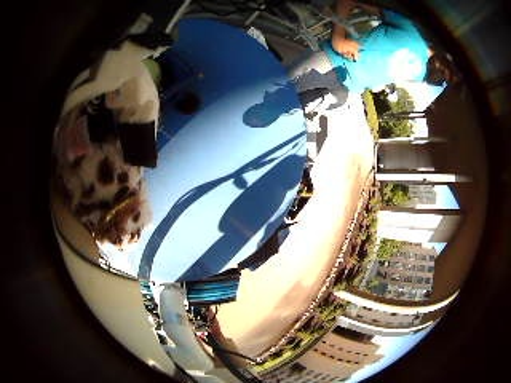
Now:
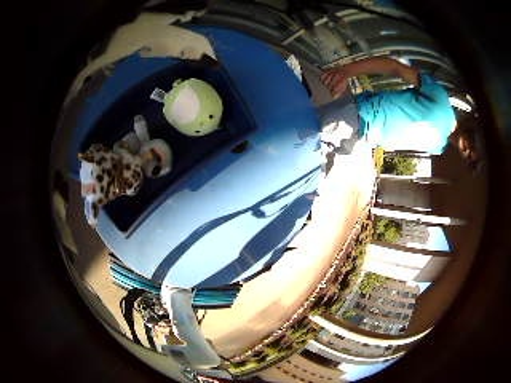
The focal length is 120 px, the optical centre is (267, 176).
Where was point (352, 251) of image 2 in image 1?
[363, 220]
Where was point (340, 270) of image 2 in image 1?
[356, 241]
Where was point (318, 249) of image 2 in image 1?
[329, 223]
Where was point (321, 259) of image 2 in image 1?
[334, 232]
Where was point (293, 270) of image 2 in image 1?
[307, 249]
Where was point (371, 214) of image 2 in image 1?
[376, 180]
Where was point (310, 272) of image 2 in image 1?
[325, 247]
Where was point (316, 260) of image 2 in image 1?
[329, 235]
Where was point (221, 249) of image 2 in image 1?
[195, 231]
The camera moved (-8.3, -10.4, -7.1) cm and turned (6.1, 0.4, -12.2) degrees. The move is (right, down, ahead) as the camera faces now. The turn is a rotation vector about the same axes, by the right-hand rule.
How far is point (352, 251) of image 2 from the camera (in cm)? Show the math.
In image 1: (363, 220)
Lens distortion: too large to triangulate
Depth ≈ 398.8 cm
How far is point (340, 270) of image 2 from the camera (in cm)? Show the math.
In image 1: (356, 241)
Lens distortion: too large to triangulate
Depth ≈ 353.9 cm
